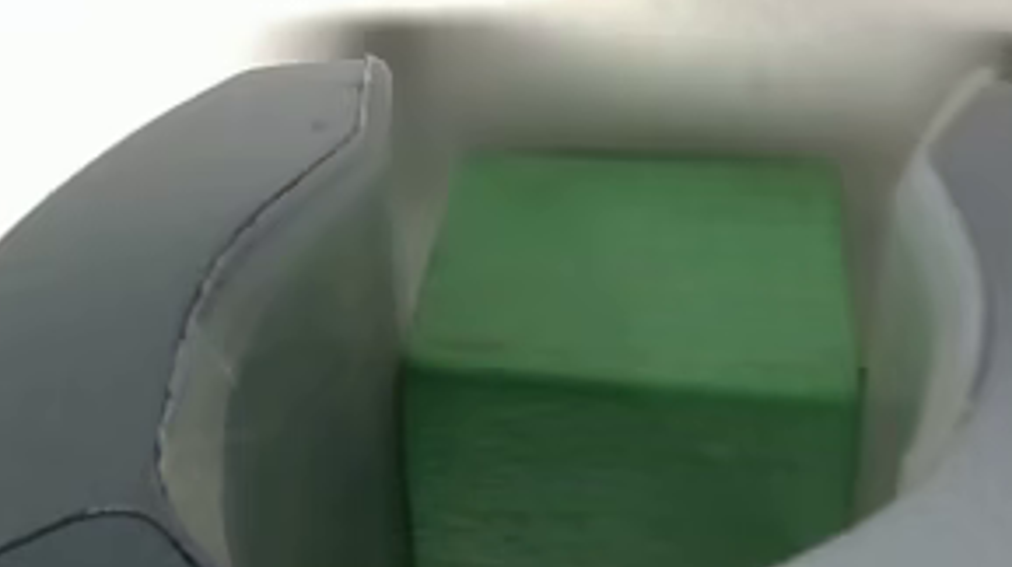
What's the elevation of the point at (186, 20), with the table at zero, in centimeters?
0 cm.
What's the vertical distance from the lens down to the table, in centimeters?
13 cm.
